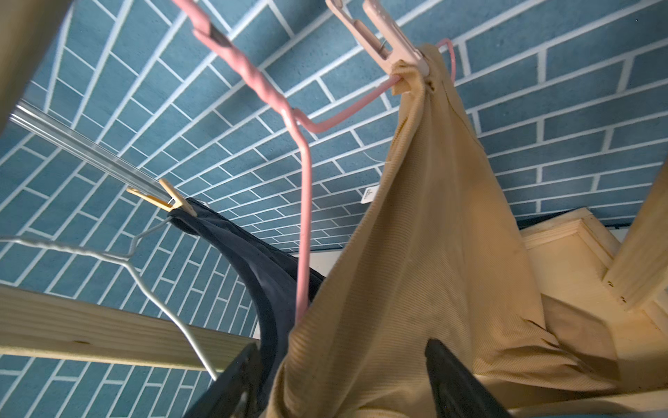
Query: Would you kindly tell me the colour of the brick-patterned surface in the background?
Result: The brick-patterned surface is blue with pale lines.
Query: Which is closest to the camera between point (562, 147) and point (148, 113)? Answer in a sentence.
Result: Between point (562, 147) and point (148, 113), the one that comes first in depth is point (562, 147).
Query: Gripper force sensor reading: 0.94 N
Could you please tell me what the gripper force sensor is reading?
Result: The gripper force sensor reads 0.94 N.
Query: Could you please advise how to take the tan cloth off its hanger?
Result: Squeeze the clothespin open, then lift gently.
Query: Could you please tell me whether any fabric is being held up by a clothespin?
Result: Yes, fabric is hanging from a clothespin.
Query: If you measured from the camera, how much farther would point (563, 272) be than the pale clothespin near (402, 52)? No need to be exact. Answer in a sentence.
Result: The front-to-back separation from the pale clothespin near (402, 52) back to point (563, 272) is 25 cm.
